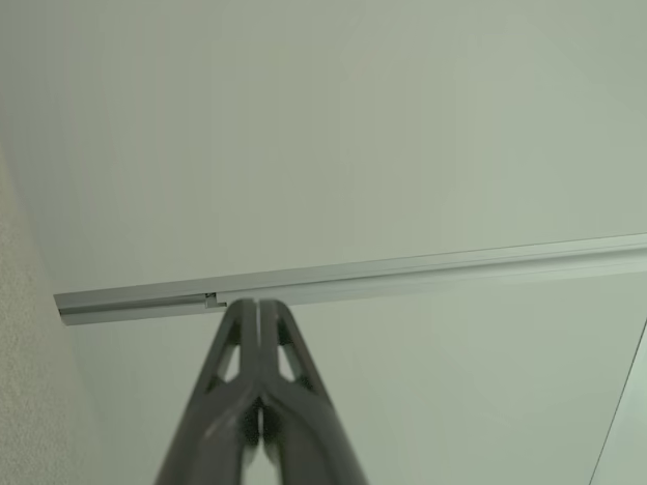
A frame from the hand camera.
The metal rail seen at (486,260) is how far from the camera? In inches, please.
~33.7 in
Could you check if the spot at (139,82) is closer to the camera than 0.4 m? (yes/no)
no
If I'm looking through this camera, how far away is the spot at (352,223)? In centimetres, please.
~78.4 cm
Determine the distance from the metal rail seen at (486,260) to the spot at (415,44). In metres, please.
~0.365 m
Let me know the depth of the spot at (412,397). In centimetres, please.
~96.7 cm
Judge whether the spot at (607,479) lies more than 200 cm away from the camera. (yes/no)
no
